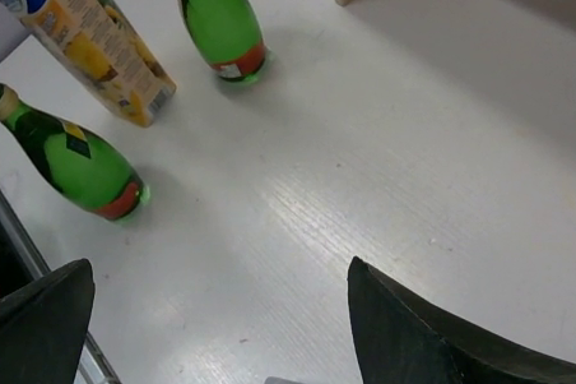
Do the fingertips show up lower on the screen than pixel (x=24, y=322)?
No.
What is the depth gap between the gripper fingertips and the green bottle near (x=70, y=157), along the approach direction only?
About 234 mm.
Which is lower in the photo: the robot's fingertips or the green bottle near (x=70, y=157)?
The robot's fingertips.
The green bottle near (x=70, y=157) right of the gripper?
no
